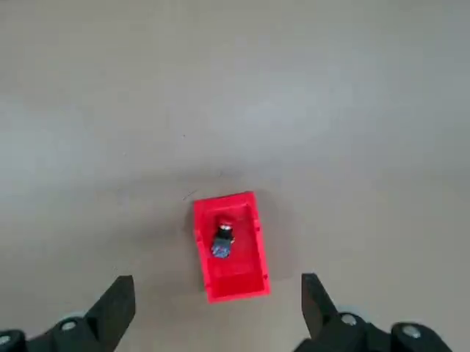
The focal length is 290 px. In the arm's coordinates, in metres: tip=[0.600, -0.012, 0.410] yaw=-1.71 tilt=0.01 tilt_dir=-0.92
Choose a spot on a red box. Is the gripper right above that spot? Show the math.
Red box: at (245, 274)
Spot straight below the gripper: (231, 182)
Offset right in the image ≈ 0.027 m
Offset up in the image ≈ -0.183 m
Image right, in the arm's axes = (cos(yaw), sin(yaw)) = (cos(-1.71), sin(-1.71)) = (-0.139, -0.990)
Image up, in the arm's axes = (-sin(yaw), cos(yaw)) = (0.990, -0.139)
Move = offset right × image right + offset up × image up = 0.027 × (-0.139, -0.990) + (-0.183) × (0.990, -0.139) = (-0.185, -0.001) m
New position = tip + move = (0.600, -0.012) + (-0.185, -0.001) = (0.415, -0.013) m
Length of the move = √((-0.185)² + (-0.001)²) = 0.185 m
Lined up (within 0.02 m)? 0.185 ≥ 0.02, so no
